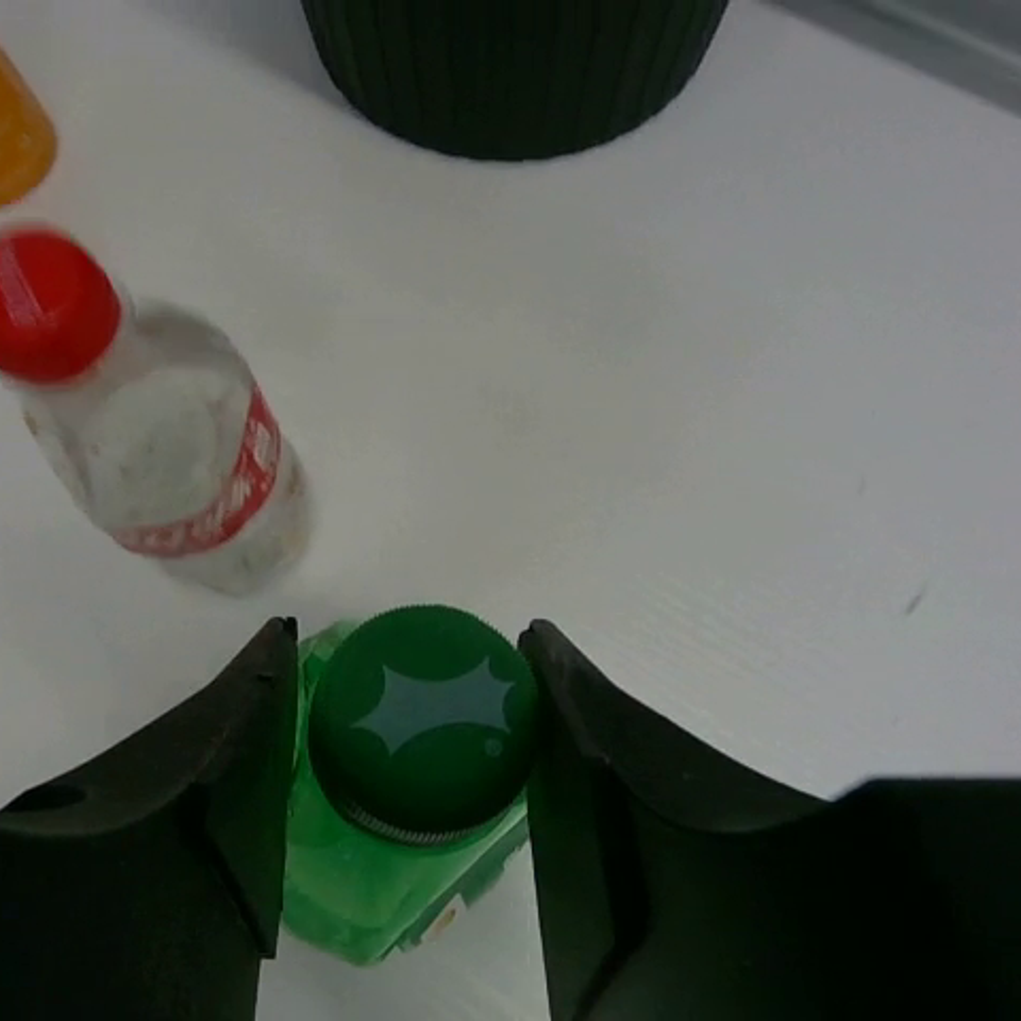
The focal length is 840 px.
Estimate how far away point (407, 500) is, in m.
0.308
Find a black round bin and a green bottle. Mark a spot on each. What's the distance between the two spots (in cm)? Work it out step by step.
Black round bin: pixel (483, 79), depth: about 31.1 cm
Green bottle: pixel (407, 824), depth: about 10.7 cm
Gap across the image: about 20.5 cm
Depth gap = 31.1 - 10.7 = 20.4 cm
Straight-line distance = sqrt(gap across the image^2 + depth gap^2) = sqrt(20.5^2 + 20.4^2) = 28.9 cm
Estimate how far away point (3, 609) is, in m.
0.304
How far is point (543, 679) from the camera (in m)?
0.113
